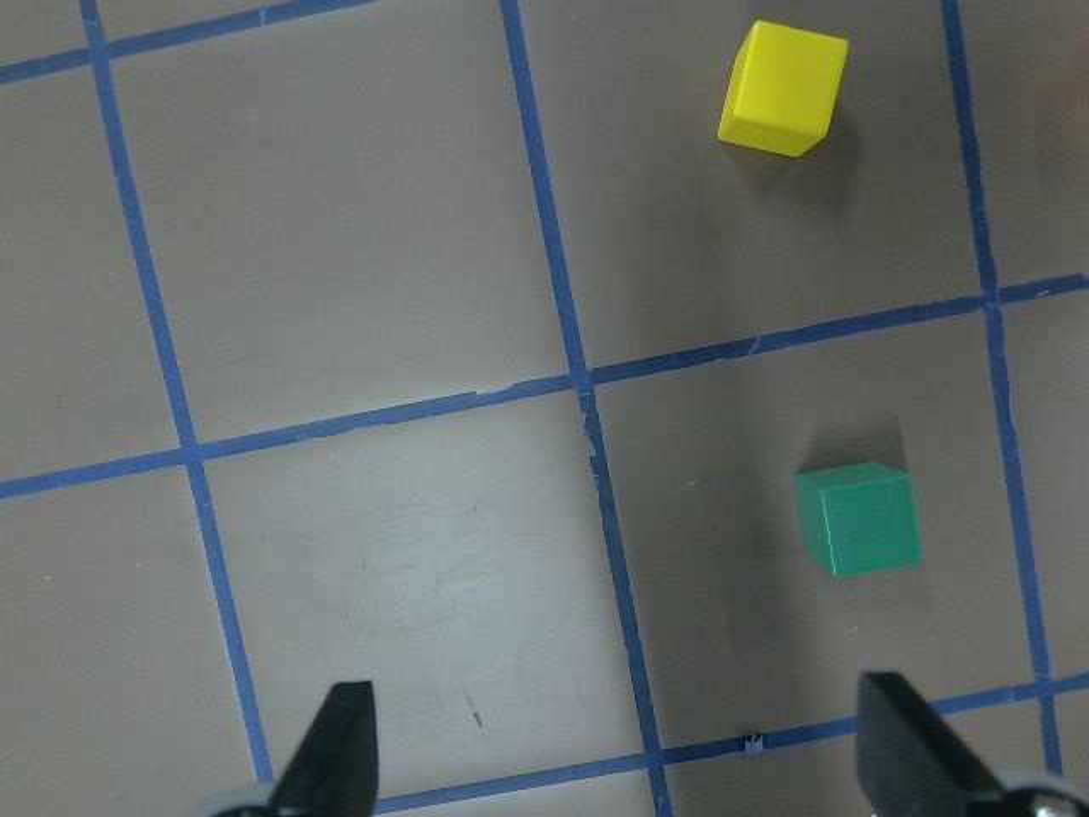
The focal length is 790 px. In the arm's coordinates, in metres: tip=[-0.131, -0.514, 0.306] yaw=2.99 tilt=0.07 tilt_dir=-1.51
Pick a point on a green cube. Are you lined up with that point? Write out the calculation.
Green cube: at (860, 523)
Going straight down, the gripper lands at: (582, 484)
Gap right in the picture ≈ 0.147 m
Gap up in the picture ≈ -0.018 m
Picture right, in the arm's axes = (cos(yaw), sin(yaw)) = (cos(2.99), sin(2.99)) = (-0.989, 0.151)
Picture up, in the arm's axes = (-sin(yaw), cos(yaw)) = (-0.151, -0.989)
Move = gap right * picture right + gap up * picture up = 0.147 * (-0.989, 0.151) + (-0.018) * (-0.151, -0.989) = (-0.143, 0.040) m
New position = tip + move = (-0.131, -0.514) + (-0.143, 0.040) = (-0.274, -0.474) m
Distance to move = sqrt((-0.143)^2 + 0.040^2) = 0.148 m
Lined up (within 0.02 m)? 0.148 >= 0.02, so no
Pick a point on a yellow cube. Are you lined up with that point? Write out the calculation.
Yellow cube: at (788, 68)
Going straight down, the gripper lands at: (582, 484)
Gap right in the picture ≈ 0.108 m
Gap up in the picture ≈ 0.217 m
Picture right, in the arm's axes = (cos(yaw), sin(yaw)) = (cos(2.99), sin(2.99)) = (-0.989, 0.151)
Picture up, in the arm's axes = (-sin(yaw), cos(yaw)) = (-0.151, -0.989)
Move = gap right * picture right + gap up * picture up = 0.108 * (-0.989, 0.151) + 0.217 * (-0.151, -0.989) = (-0.140, -0.198) m
New position = tip + move = (-0.131, -0.514) + (-0.140, -0.198) = (-0.271, -0.712) m
Distance to move = sqrt((-0.140)^2 + (-0.198)^2) = 0.242 m
Lined up (within 0.02 m)? 0.242 >= 0.02, so no
